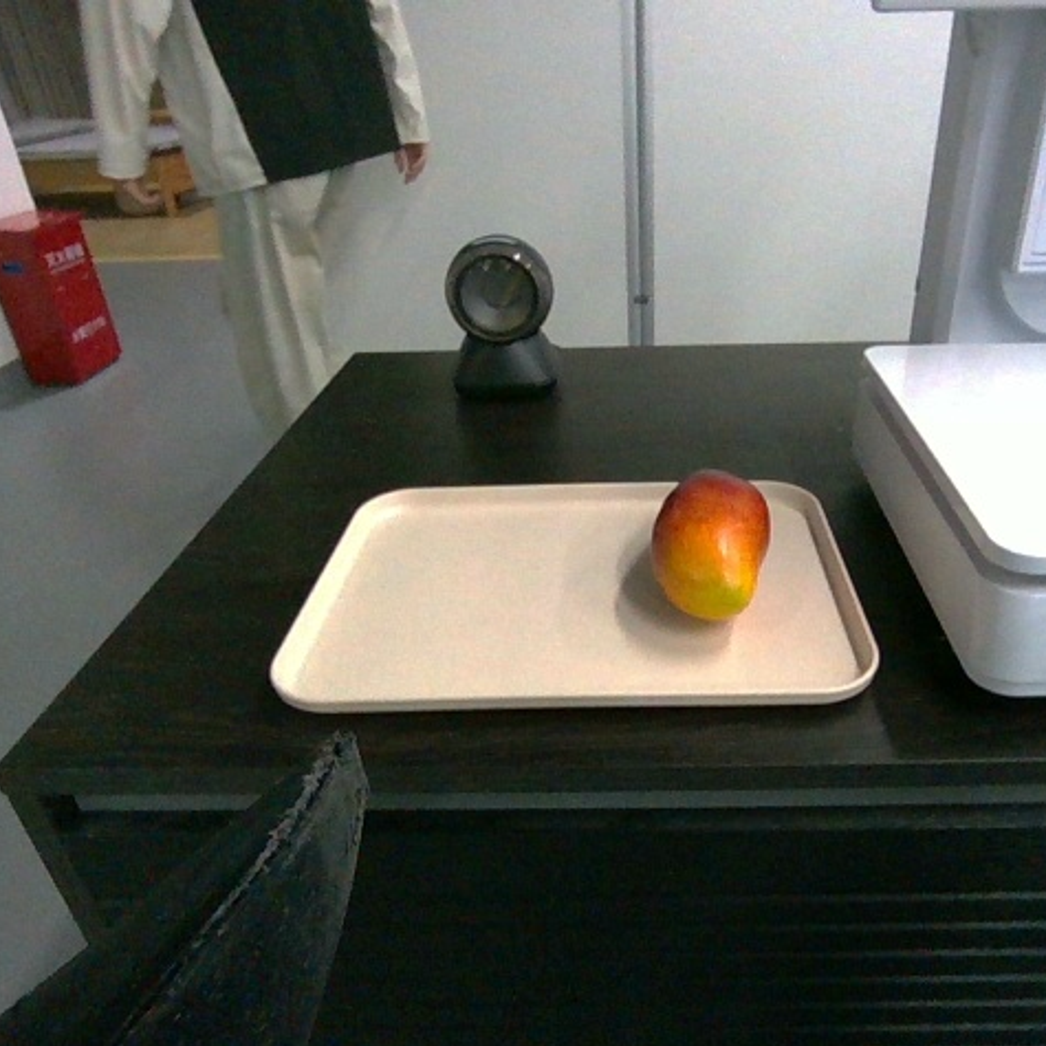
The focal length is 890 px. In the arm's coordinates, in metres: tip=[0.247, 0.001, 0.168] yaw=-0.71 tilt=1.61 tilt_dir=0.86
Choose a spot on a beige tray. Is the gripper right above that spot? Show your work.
Beige tray: at (465, 639)
Going straight down, the gripper lands: below the picture
Offset right in the picture ~ -0.100 m
Offset up in the picture ~ 0.315 m
Picture right, in the arm's axes = (cos(yaw), sin(yaw)) = (cos(-0.71), sin(-0.71)) = (0.758, -0.652)
Picture up, in the arm's axes = (-sin(yaw), cos(yaw)) = (0.652, 0.758)
Move = offset right * picture right + offset up * picture up = -0.100 * (0.758, -0.652) + 0.315 * (0.652, 0.758) = (0.130, 0.304) m
New position = tip + move = (0.247, 0.001) + (0.130, 0.304) = (0.377, 0.305) m
Length of the move = sqrt(0.130**2 + 0.304**2) = 0.331 m
Lined up (within 0.02 m)? 0.331 >= 0.02, so no
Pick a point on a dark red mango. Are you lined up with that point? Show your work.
Dark red mango: at (710, 545)
Going straight down, the gripper lands: below the picture
Offset right in the picture ~ 0.029 m
Offset up in the picture ~ 0.322 m
Picture right, in the arm's axes = (cos(yaw), sin(yaw)) = (cos(-0.71), sin(-0.71)) = (0.758, -0.652)
Picture up, in the arm's axes = (-sin(yaw), cos(yaw)) = (0.652, 0.758)
Move = offset right * picture right + offset up * picture up = 0.029 * (0.758, -0.652) + 0.322 * (0.652, 0.758) = (0.232, 0.225) m
New position = tip + move = (0.247, 0.001) + (0.232, 0.225) = (0.479, 0.226) m
Length of the move = sqrt(0.232**2 + 0.225**2) = 0.323 m
Lined up (within 0.02 m)? 0.323 >= 0.02, so no
